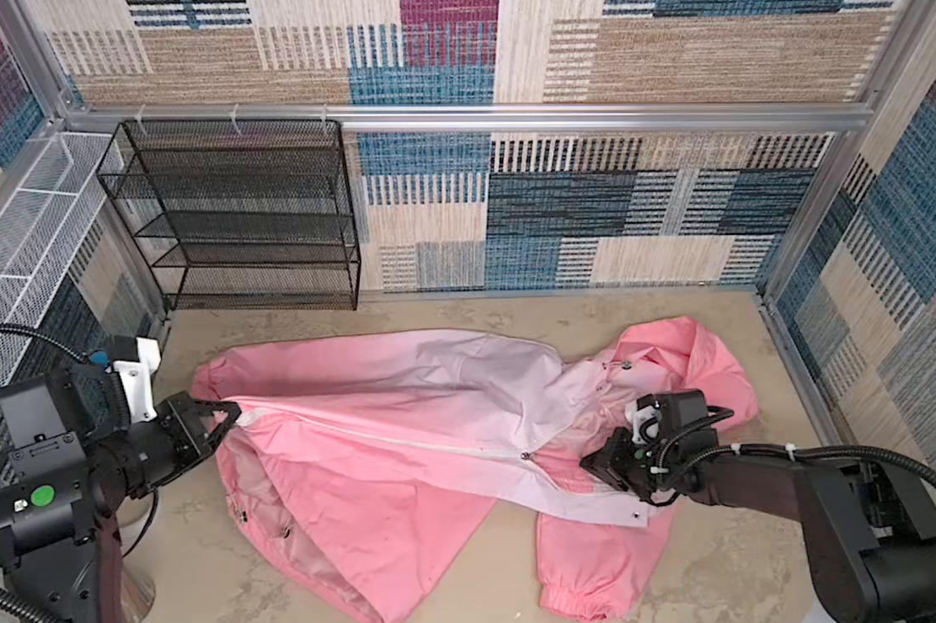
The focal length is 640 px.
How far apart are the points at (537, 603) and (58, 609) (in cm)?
60.0
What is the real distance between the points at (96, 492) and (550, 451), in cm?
62.9
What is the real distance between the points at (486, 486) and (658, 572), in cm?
26.8
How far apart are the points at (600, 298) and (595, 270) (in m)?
0.055
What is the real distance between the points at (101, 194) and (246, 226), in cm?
27.7
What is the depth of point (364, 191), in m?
1.091
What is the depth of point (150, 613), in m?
0.864
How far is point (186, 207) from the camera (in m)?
1.104
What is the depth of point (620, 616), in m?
0.840
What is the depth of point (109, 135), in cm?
91.0
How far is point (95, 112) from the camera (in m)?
0.940
